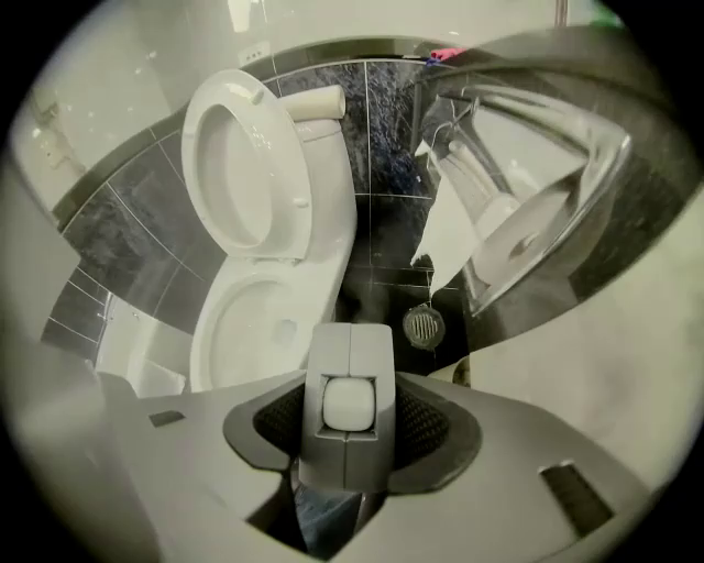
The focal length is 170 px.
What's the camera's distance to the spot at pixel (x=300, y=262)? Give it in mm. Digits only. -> 461
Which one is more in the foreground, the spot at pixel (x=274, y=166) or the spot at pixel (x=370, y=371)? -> spot at pixel (x=370, y=371)
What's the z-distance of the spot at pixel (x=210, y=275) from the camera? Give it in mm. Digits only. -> 593
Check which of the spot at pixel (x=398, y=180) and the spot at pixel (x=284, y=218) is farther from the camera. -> spot at pixel (x=398, y=180)
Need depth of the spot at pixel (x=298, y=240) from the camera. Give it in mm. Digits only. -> 386
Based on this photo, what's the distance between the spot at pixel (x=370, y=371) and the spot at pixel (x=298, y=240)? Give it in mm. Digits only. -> 369
